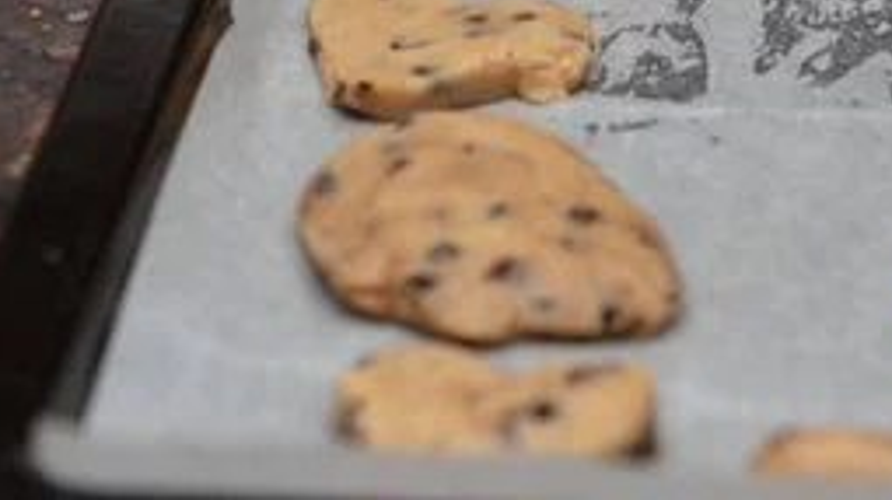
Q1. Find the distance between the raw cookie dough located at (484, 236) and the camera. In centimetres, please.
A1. about 81.7cm

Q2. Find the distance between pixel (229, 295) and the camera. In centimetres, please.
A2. about 80.9cm

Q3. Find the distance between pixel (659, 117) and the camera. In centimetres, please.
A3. about 87.9cm

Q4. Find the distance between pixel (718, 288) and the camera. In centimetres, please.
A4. about 82.1cm

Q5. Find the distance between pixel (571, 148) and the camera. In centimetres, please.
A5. about 86.1cm

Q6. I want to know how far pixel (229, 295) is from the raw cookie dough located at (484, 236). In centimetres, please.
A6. about 4.8cm

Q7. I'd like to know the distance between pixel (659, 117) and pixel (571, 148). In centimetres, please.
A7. about 2.6cm

